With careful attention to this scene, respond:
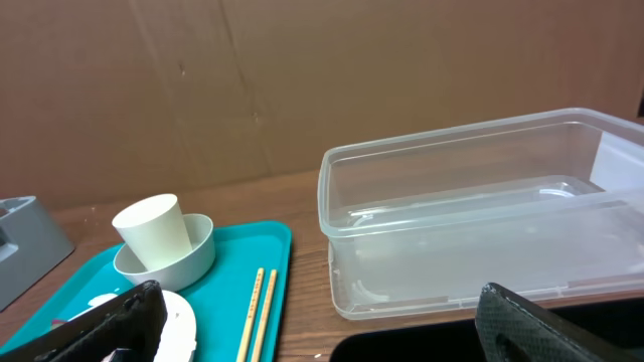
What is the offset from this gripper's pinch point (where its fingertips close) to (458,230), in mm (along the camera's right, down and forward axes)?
(116, 8, 176)

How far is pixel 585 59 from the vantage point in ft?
1.73

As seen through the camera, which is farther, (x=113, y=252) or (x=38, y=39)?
(x=38, y=39)

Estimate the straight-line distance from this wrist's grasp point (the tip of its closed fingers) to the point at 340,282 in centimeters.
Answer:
27.2

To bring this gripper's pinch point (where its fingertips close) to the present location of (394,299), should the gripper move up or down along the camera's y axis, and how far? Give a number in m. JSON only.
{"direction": "down", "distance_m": 0.078}

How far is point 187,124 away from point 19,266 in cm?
33.0

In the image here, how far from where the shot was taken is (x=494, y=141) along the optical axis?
40.2 cm

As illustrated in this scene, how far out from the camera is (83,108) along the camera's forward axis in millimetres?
617

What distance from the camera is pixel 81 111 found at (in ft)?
2.03

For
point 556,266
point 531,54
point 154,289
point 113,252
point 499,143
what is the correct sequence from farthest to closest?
1. point 531,54
2. point 113,252
3. point 499,143
4. point 556,266
5. point 154,289

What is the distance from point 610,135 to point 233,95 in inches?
21.13

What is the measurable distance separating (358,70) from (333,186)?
256 millimetres

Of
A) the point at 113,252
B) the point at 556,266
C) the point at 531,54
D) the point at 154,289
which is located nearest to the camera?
the point at 154,289

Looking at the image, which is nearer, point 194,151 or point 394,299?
point 394,299

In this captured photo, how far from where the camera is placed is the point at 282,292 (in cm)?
34.2

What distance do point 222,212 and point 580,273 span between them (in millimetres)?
481

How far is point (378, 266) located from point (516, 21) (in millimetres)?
465

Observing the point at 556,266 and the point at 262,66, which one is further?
the point at 262,66

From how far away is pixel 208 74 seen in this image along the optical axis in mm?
575

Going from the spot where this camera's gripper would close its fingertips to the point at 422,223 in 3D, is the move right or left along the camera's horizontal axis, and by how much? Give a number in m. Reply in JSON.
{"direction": "right", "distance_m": 0.083}

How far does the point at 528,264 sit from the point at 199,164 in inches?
22.62

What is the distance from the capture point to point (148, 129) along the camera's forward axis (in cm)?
62.8

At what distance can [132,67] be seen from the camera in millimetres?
577

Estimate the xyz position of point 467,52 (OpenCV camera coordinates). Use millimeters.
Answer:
(243, -208, 533)

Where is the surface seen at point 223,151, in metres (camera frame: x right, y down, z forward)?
(-0.187, -0.055, 0.641)

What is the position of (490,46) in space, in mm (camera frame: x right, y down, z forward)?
(279, -216, 527)

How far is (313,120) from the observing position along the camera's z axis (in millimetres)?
602
